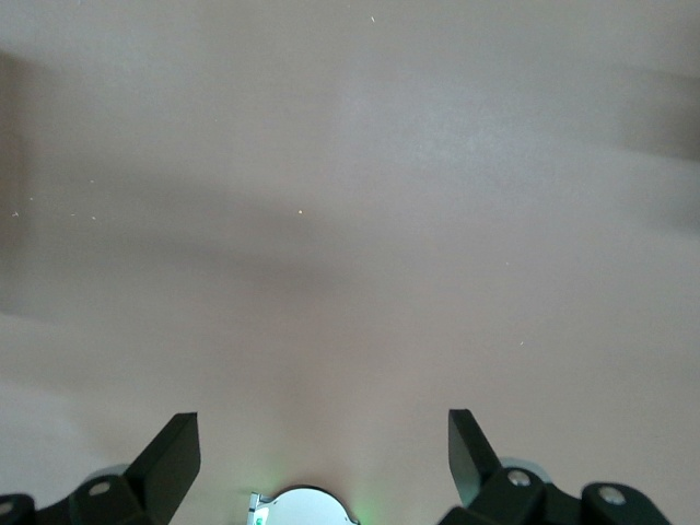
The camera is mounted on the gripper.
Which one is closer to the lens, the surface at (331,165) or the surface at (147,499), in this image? surface at (147,499)
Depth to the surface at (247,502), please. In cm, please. 74.2
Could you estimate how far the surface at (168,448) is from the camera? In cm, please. 12.4
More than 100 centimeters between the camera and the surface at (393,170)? no
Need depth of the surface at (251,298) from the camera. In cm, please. 65.2
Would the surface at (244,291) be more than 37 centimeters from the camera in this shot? yes
